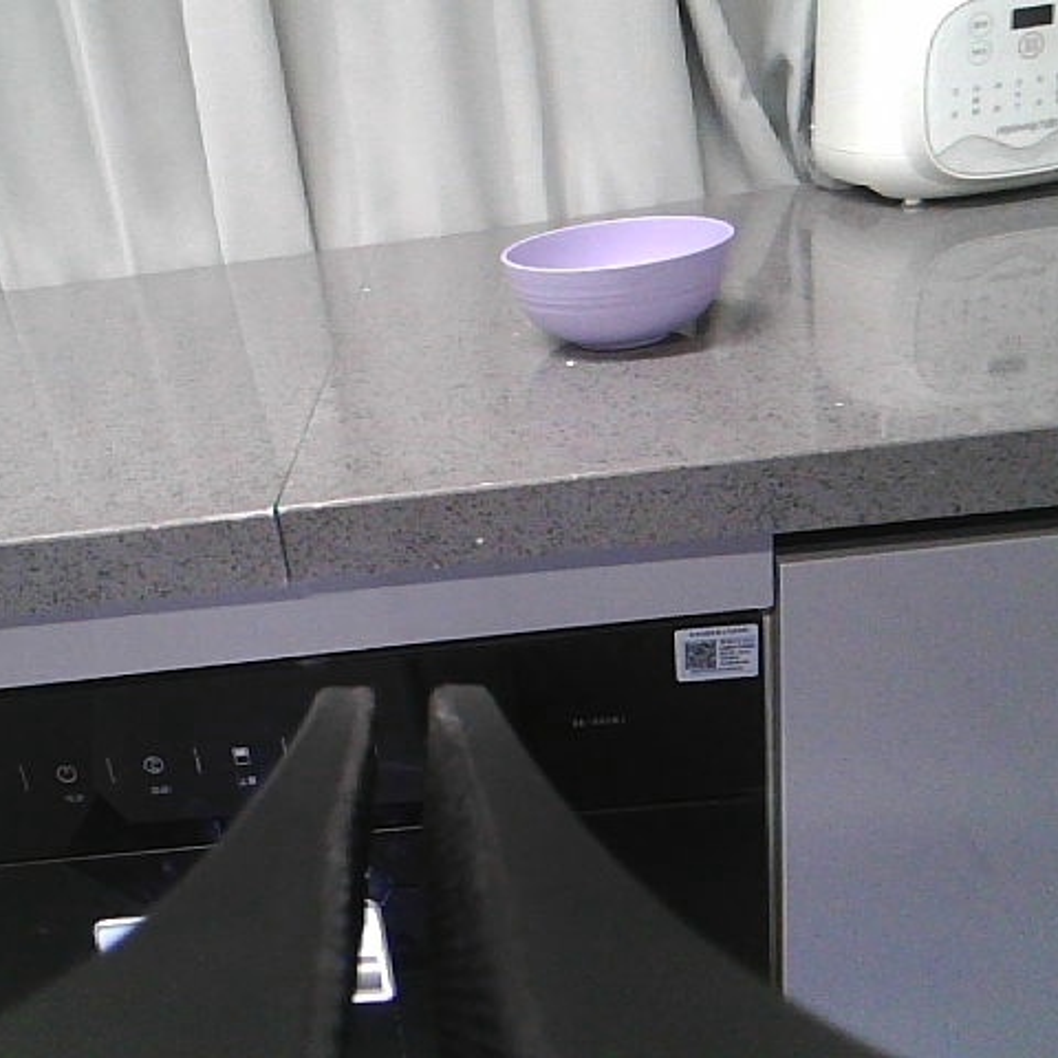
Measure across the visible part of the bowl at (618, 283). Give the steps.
Physical span ≈ 11.4 cm
Edge pixels: (516, 295), (722, 272)
Apparent span = √((722 - 516)² + (295 - 272)²) = 207 px
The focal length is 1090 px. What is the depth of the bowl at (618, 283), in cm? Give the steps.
Distance from the camera = focal length × physical span / apparent span = 1090 × 11.4 / 207 = 60.0 cm
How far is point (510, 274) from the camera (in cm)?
64.0
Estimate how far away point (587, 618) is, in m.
0.534
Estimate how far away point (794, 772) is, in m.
0.560
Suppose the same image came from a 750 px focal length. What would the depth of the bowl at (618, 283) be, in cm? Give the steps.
Distance from the camera = focal length × physical span / apparent span = 750 × 11.4 / 207 = 41.3 cm
